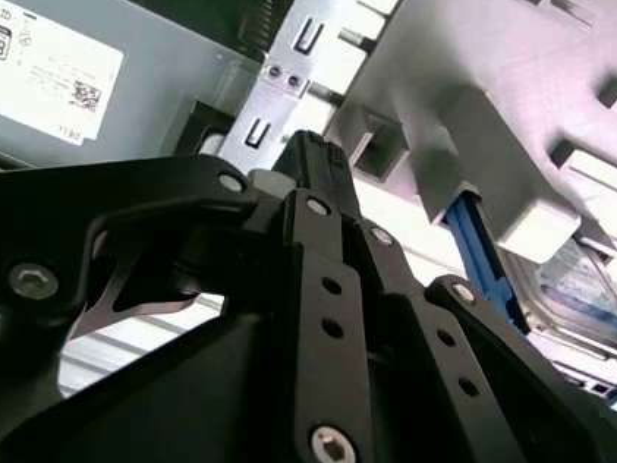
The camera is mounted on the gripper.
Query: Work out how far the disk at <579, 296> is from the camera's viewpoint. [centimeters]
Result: I'd say 32.2 centimeters.
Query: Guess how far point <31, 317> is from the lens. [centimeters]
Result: Close to 6.8 centimeters.
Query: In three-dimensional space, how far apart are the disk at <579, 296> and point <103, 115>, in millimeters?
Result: They're about 261 millimeters apart.
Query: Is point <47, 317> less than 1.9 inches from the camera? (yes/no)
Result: no
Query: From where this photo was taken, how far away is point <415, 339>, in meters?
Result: 0.096 meters, roughly.
